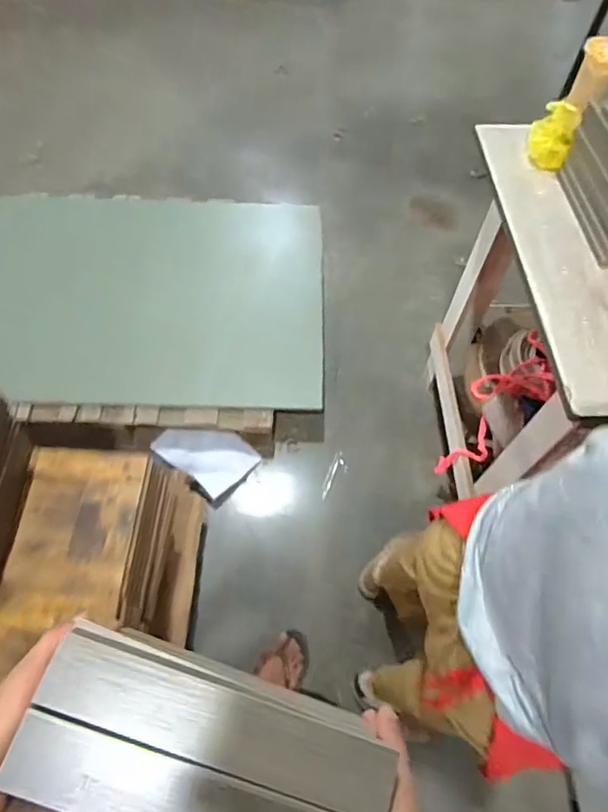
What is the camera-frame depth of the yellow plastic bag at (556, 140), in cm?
100.0
